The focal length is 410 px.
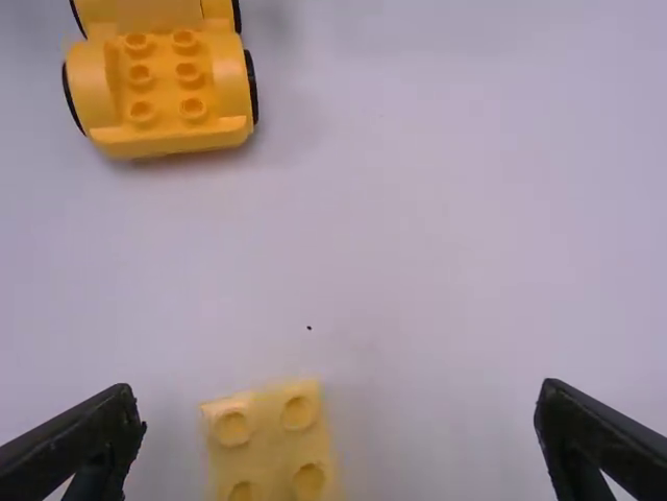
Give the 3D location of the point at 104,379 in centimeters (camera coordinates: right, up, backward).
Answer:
(-7.0, -3.8, -12.3)

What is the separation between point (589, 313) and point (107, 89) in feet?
0.612

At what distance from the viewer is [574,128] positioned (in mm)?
191

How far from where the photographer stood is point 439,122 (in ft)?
0.593

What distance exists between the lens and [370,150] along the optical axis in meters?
0.169

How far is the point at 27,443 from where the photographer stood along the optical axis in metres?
0.066

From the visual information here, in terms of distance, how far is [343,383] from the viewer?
133 mm

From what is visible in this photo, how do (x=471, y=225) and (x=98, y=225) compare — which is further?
(x=471, y=225)

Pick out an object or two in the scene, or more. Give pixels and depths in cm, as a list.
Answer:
- loose yellow block [273, 444]: 10.5 cm

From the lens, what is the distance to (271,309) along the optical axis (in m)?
0.139

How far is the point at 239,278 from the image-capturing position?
14.1 cm

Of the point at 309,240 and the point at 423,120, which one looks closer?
the point at 309,240

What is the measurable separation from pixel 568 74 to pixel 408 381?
0.178m

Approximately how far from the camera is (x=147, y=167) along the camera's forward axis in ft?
0.499

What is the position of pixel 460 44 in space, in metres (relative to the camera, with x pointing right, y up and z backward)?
(0.062, 0.105, -0.202)

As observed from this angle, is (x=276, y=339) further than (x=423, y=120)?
No

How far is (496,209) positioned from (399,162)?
0.145 ft

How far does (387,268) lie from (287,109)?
0.262 ft
